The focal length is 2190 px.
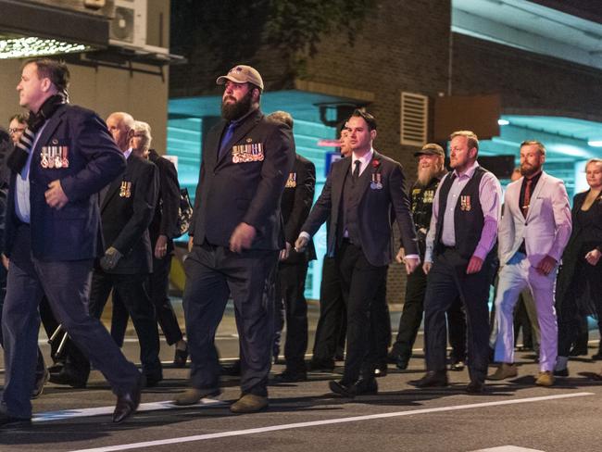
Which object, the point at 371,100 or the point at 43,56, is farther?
the point at 371,100

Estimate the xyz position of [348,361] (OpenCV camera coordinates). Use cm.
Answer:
(33, 95, 1532)

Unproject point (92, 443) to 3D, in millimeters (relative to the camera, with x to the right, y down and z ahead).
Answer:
(-1093, 1136, 11448)

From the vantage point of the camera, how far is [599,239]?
2008 cm

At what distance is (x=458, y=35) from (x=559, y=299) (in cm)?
2468

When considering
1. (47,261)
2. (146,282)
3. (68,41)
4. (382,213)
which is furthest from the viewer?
(68,41)

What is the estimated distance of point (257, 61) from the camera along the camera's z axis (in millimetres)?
38586

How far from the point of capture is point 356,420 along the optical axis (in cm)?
1321

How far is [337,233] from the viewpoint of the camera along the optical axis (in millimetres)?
15897

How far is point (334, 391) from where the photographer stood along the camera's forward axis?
50.0ft

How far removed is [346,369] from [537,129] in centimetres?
4112

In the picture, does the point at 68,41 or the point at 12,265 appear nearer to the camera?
the point at 12,265

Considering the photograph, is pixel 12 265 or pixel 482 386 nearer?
pixel 12 265

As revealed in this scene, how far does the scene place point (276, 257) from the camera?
14.3 meters

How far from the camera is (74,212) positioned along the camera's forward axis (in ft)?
40.2

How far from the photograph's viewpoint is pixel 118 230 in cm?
1605

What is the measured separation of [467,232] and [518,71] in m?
31.1

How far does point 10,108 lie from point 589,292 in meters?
11.4

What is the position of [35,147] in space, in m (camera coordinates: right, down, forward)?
(-1.50, -0.44, 12.35)

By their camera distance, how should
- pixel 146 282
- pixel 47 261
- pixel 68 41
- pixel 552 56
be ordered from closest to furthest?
pixel 47 261, pixel 146 282, pixel 68 41, pixel 552 56

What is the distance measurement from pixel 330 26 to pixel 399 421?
25809mm

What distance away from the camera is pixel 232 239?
44.4 feet

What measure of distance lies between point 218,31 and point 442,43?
5.70 m
